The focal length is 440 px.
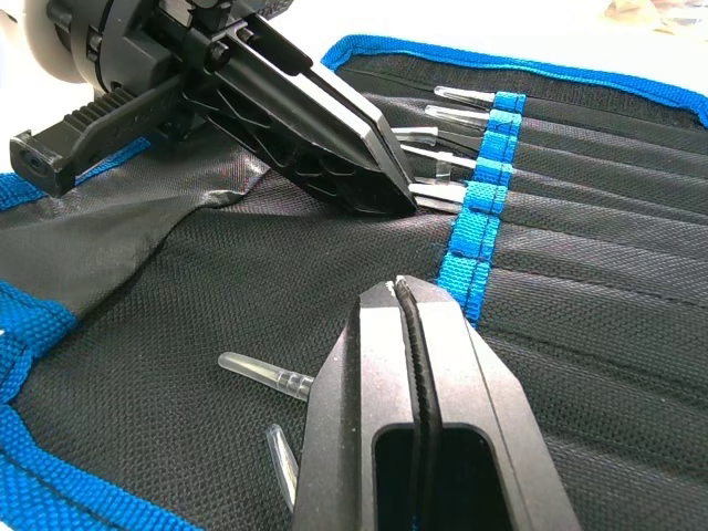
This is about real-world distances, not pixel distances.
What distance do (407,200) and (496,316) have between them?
1.91 inches

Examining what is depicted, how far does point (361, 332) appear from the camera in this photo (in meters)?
0.071

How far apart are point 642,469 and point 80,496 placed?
11.2 cm

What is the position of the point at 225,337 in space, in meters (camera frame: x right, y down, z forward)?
(-0.034, 0.020, 0.114)

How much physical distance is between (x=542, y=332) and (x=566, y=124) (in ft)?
0.391

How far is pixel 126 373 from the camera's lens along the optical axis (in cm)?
10.9

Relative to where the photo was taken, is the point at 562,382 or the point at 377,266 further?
the point at 377,266

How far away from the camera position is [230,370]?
0.107 meters

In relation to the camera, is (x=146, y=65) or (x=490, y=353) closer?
(x=490, y=353)

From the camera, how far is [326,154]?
0.129 metres

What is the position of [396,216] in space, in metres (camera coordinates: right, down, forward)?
(0.014, -0.015, 0.142)

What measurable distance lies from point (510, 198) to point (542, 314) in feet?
0.162

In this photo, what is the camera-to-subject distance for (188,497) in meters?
0.086

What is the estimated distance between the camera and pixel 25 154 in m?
0.105

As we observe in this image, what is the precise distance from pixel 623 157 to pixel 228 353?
162 mm

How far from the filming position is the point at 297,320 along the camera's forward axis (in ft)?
0.384

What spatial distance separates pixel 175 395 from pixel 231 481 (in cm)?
2.7

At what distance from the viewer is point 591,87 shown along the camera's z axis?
7.62 inches

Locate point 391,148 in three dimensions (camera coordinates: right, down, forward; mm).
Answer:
(12, -36, 139)

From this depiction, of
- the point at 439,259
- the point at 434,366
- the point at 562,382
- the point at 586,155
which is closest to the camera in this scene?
the point at 434,366

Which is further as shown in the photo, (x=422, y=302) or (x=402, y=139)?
(x=402, y=139)

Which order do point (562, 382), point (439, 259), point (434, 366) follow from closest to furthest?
point (434, 366)
point (562, 382)
point (439, 259)

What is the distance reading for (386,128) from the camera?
141mm
